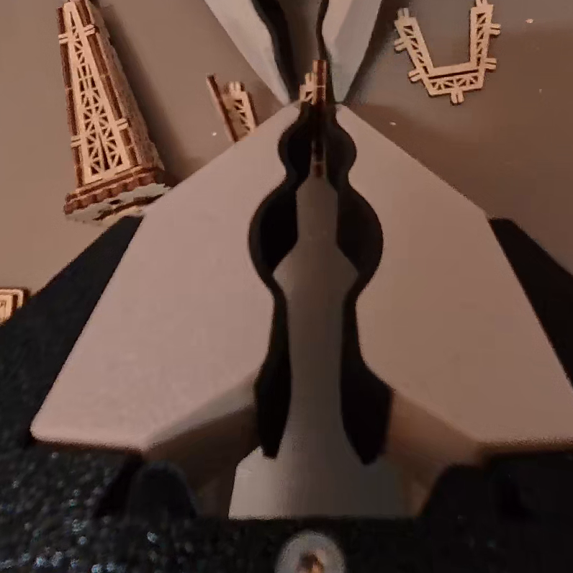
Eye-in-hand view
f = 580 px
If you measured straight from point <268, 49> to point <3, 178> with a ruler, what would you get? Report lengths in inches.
3.8 inches.
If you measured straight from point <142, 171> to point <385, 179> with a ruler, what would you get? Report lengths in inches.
2.9 inches.
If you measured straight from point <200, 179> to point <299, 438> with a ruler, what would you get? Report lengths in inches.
3.7 inches.
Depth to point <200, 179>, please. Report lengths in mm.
105 millimetres.
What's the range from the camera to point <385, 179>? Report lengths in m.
0.103 metres.
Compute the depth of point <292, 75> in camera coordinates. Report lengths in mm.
161 millimetres.
